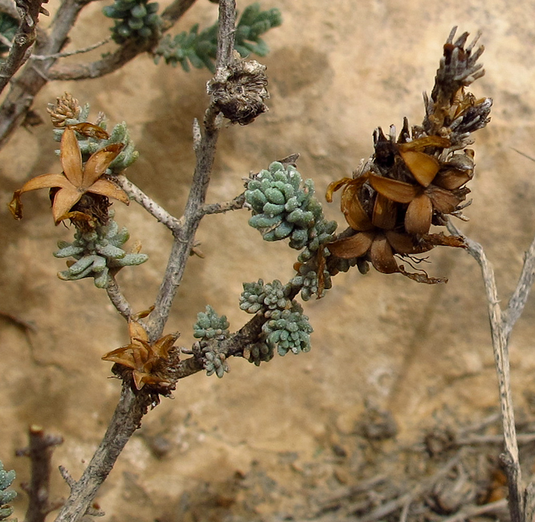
The physical length of the dried plant debris at (415,173) comes to roughly 0.03 meters.
The straight-line distance between the star-shaped dried flower at (74,179) and the dried bud at (240,91) is 0.02 meters.
